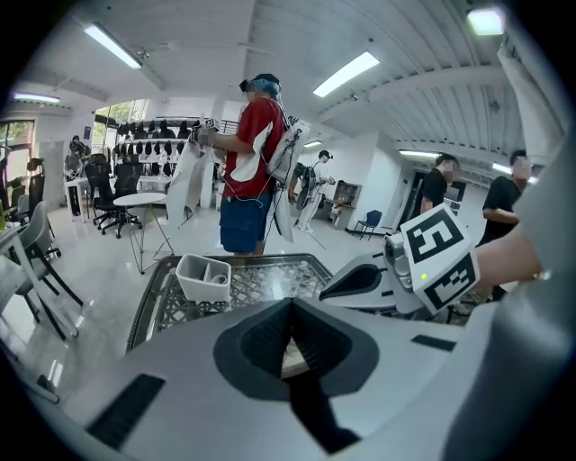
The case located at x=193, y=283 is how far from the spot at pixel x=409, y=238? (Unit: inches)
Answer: 14.7 inches
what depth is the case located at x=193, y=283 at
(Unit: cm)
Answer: 24.7 centimeters
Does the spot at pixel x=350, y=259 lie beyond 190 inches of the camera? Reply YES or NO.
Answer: NO
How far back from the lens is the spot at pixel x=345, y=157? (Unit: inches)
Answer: 138.8 inches
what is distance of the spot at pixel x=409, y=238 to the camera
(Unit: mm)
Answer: 118 millimeters
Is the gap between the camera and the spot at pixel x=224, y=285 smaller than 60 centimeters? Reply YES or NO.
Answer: YES
